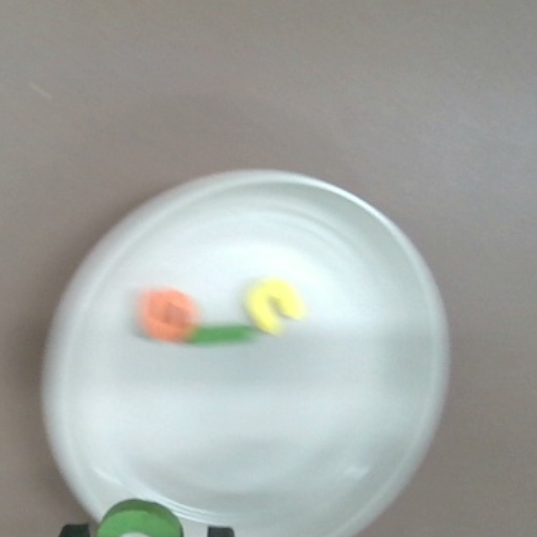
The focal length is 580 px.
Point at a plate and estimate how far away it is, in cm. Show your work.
Location: (246, 367)
Endpoints: (71, 283), (423, 453)
Span in the image = sqrt((423 - 71)^2 + (453 - 283)^2) = 391 px
Real span ≈ 20.7 cm
Distance from the camera = focal length * real span / span in the image = 580 * 20.7 / 391 = 30.7 cm
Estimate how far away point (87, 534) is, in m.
0.154
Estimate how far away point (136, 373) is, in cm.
28.4
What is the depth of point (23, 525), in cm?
29.4
